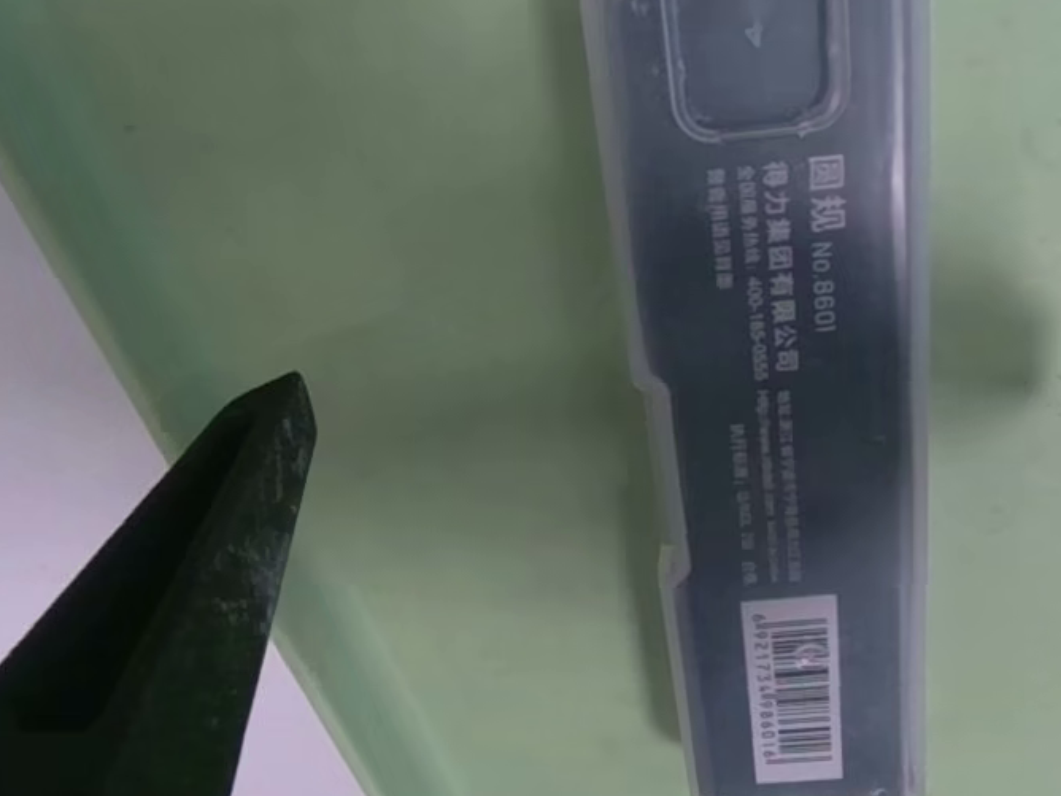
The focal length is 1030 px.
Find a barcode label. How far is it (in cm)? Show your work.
Pixel: (790, 625)
Endpoints: (749, 692), (839, 686)
Span in the image = √((839 - 749)² + (692 - 686)²) = 90 px
Actual span ≈ 1.3 cm
Distance = focal length · actual span / span in the image = 1030 · 1.3 / 90 = 14.9 cm
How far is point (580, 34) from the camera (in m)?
0.121
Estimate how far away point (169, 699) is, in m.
0.081
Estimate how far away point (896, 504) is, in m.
0.132
